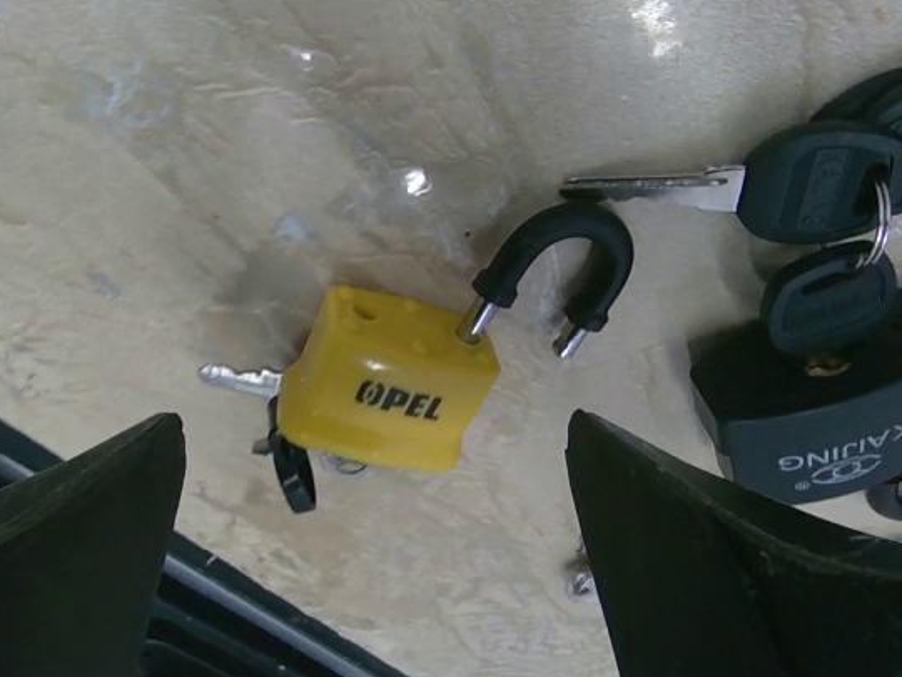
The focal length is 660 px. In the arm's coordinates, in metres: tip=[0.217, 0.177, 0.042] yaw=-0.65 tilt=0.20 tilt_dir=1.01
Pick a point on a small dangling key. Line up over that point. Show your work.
Small dangling key: at (825, 301)
Going straight down, the gripper lands at: (375, 403)
Offset right in the image: about 0.099 m
Offset up in the image: about 0.025 m
Image right, in the arm's axes = (cos(yaw), sin(yaw)) = (cos(-0.65), sin(-0.65)) = (0.796, -0.605)
Image up, in the arm's axes = (-sin(yaw), cos(yaw)) = (0.605, 0.796)
Move = offset right * image right + offset up * image up = 0.099 * (0.796, -0.605) + 0.025 * (0.605, 0.796) = (0.094, -0.040) m
Goal = tip + move = (0.217, 0.177) + (0.094, -0.040) = (0.311, 0.137) m
Distance to move = sqrt(0.094^2 + (-0.040)^2) = 0.102 m
Already lined up (within 0.02 m)? 0.102 >= 0.02, so no
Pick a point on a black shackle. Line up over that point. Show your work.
Black shackle: at (573, 219)
Going straight down, the gripper lands at: (375, 403)
Offset right in the image: about 0.043 m
Offset up in the image: about 0.039 m
Image right, in the arm's axes = (cos(yaw), sin(yaw)) = (cos(-0.65), sin(-0.65)) = (0.796, -0.605)
Image up, in the arm's axes = (-sin(yaw), cos(yaw)) = (0.605, 0.796)
Move = offset right * image right + offset up * image up = 0.043 * (0.796, -0.605) + 0.039 * (0.605, 0.796) = (0.058, 0.005) m
Goal = tip + move = (0.217, 0.177) + (0.058, 0.005) = (0.275, 0.182) m
Distance to move = sqrt(0.058^2 + 0.005^2) = 0.058 m
Already lined up (within 0.02 m)? 0.058 >= 0.02, so no
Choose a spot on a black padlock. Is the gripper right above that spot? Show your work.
Black padlock: at (804, 428)
Going straight down, the gripper lands at: (375, 403)
Offset right in the image: about 0.101 m
Offset up in the image: about -0.005 m
Image right, in the arm's axes = (cos(yaw), sin(yaw)) = (cos(-0.65), sin(-0.65)) = (0.796, -0.605)
Image up, in the arm's axes = (-sin(yaw), cos(yaw)) = (0.605, 0.796)
Move = offset right * image right + offset up * image up = 0.101 * (0.796, -0.605) + (-0.005) * (0.605, 0.796) = (0.077, -0.065) m
Goal = tip + move = (0.217, 0.177) + (0.077, -0.065) = (0.294, 0.112) m
Distance to move = sqrt(0.077^2 + (-0.065)^2) = 0.101 m
Lined up (within 0.02 m)? 0.101 >= 0.02, so no
